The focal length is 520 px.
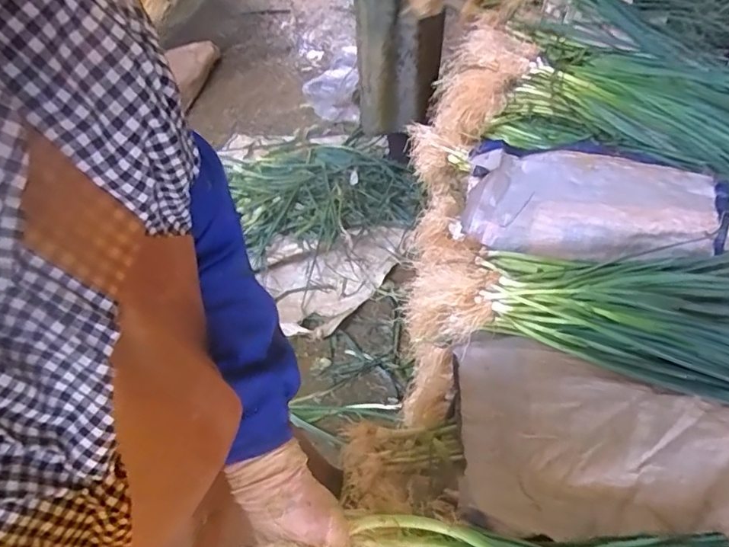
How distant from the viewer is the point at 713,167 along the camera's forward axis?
1157 millimetres

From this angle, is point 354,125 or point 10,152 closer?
point 10,152

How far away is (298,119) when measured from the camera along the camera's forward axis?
2.316 meters

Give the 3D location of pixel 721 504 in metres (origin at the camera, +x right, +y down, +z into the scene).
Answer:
(0.461, 0.298, 0.637)

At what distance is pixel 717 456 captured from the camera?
27.03 inches

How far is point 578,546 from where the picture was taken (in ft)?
1.972

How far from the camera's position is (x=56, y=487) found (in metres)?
0.268

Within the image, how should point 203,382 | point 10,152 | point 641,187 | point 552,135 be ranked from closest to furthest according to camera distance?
1. point 10,152
2. point 203,382
3. point 641,187
4. point 552,135

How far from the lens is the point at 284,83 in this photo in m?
2.533

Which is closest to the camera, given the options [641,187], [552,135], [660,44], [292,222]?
[641,187]

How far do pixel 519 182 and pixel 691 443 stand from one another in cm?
62.1

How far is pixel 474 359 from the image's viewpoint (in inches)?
36.56

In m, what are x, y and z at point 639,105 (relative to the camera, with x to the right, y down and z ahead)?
(0.639, -0.390, 1.162)

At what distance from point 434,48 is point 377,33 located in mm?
194

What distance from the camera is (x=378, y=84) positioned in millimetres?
1716

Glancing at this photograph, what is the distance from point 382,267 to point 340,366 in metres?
0.384

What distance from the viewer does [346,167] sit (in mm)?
1981

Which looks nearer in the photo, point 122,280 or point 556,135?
point 122,280

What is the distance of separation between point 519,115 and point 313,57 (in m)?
1.759

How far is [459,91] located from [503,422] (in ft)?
2.666

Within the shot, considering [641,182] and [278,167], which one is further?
[278,167]

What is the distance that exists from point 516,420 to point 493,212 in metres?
0.477

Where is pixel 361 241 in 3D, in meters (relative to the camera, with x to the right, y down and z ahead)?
(-0.008, -0.112, 1.844)
